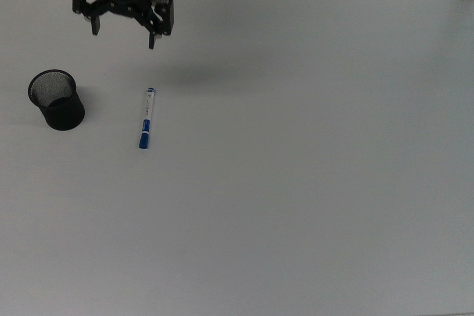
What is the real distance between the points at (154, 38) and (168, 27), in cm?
4.4
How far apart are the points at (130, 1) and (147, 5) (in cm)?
3.8
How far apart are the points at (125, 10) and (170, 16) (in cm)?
6.7
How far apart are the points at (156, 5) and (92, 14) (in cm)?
10.7
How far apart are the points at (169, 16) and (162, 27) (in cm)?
1.8
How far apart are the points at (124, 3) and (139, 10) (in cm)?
2.3
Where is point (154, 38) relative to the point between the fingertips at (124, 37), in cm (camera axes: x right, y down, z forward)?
5.2, 0.7, -2.3
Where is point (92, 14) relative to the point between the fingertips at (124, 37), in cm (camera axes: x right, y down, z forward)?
-3.9, -2.1, -5.0
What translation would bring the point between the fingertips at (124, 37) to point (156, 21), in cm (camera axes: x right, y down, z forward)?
5.7, -1.4, -4.0
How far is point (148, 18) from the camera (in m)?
0.656
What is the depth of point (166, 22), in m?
0.649
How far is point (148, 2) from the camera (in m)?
0.627
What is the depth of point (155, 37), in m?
0.691
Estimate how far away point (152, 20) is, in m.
0.679
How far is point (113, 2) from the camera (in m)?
0.627
